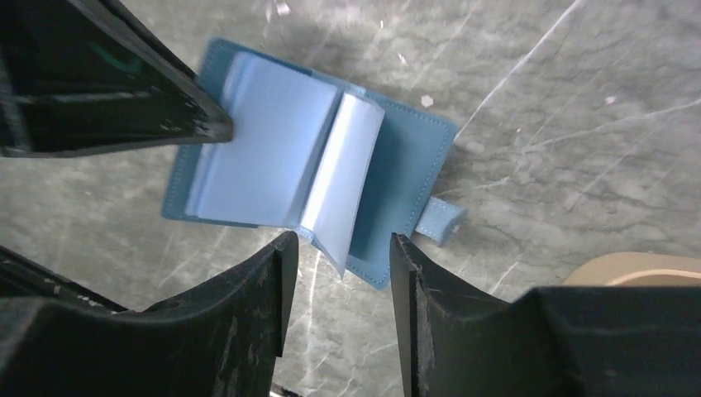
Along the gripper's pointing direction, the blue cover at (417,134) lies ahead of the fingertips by 0.067m.
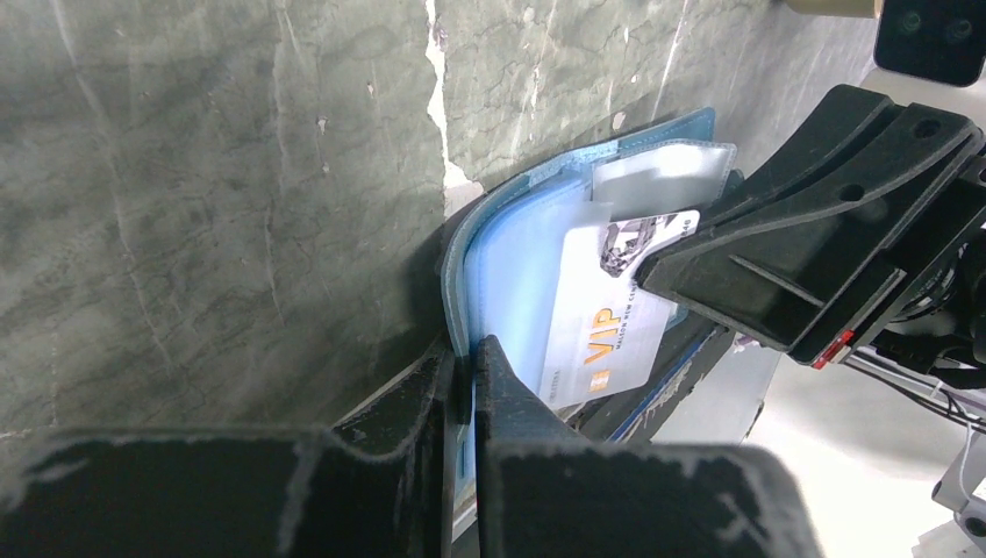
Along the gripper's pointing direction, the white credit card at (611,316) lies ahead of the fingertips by 0.028m.
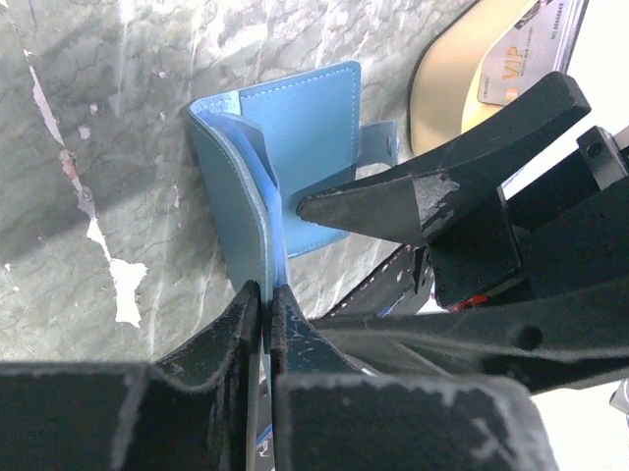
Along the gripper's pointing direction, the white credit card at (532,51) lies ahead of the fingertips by 0.246m.
